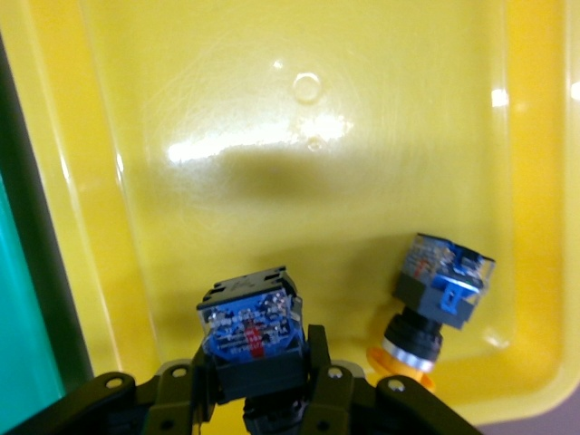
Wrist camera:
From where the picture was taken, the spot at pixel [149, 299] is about 201 mm away.
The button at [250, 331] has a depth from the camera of 132 mm.
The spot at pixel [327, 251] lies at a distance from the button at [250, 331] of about 82 mm.
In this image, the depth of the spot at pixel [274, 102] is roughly 187 mm.
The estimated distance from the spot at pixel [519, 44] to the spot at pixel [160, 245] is 221 mm.
